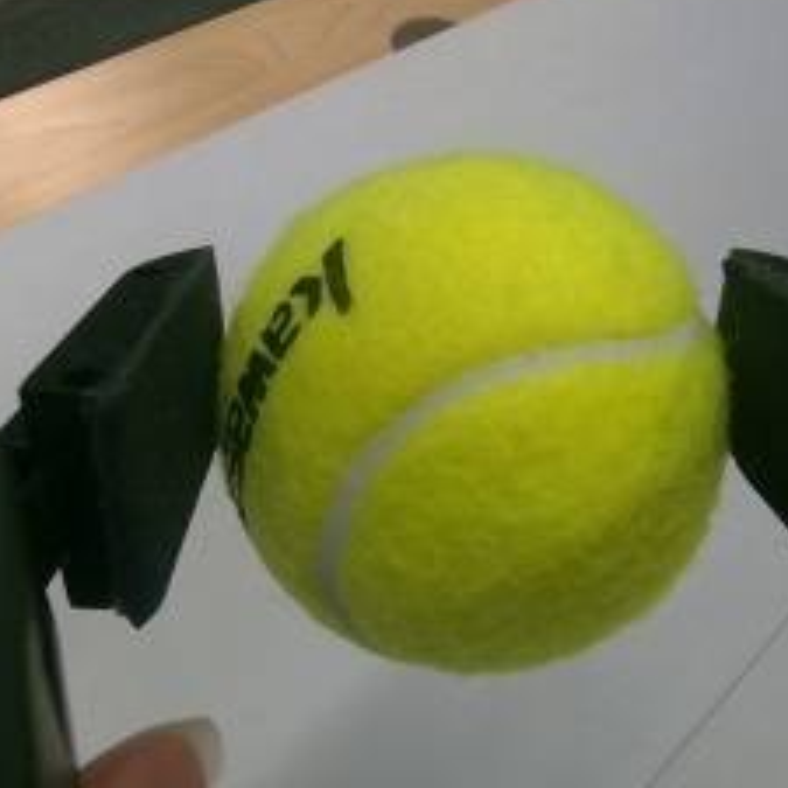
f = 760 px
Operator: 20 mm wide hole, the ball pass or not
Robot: no
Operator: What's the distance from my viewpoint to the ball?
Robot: 66 mm
